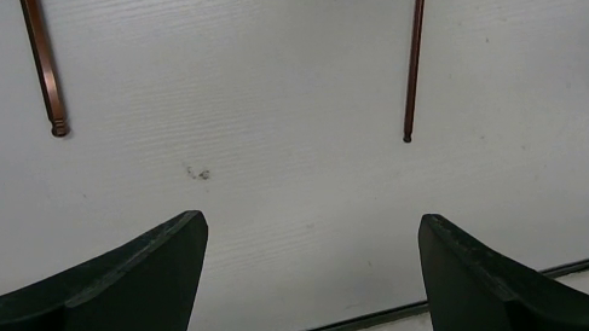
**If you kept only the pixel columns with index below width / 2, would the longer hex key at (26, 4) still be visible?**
yes

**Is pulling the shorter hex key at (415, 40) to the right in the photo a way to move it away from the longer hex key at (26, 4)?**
yes

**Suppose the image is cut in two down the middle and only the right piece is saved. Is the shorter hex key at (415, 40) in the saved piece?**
yes

